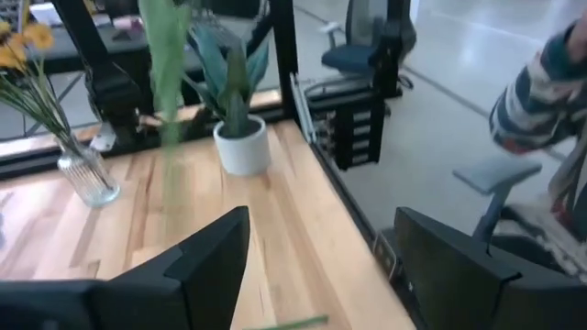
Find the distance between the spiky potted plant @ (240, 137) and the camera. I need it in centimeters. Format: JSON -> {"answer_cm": 52.4}
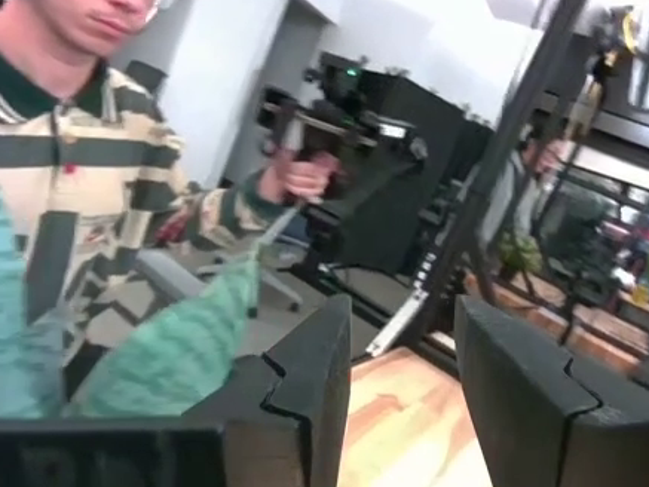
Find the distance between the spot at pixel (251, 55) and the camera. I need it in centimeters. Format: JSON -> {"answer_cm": 425.2}
